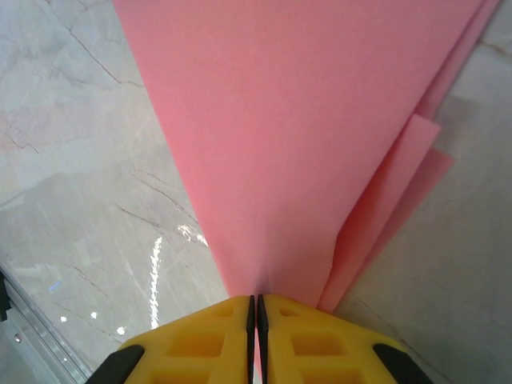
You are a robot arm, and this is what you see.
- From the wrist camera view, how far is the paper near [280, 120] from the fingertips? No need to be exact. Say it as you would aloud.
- two inches
